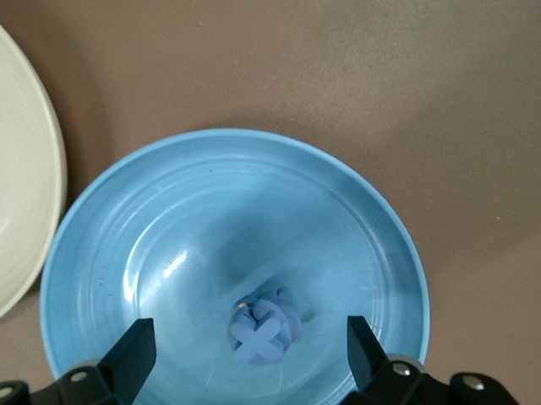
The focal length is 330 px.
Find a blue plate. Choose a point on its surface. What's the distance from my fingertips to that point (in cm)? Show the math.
Where the fingertips would meet: at (250, 322), depth ≈ 16.4 cm
Blue plate: at (209, 217), depth ≈ 18.3 cm
Forward = object depth - fingertip depth = 18.3 - 16.4 = 1.9 cm
Right of the fingertips ≈ -2.4 cm
Down from the fingertips ≈ -5.2 cm
Straight-line distance = √(forward² + right² + down²) = √(1.9² + (-2.4)² + (-5.2)²) = 6.0 cm
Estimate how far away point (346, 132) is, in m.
0.18
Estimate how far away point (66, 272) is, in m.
0.17
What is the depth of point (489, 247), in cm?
18.3
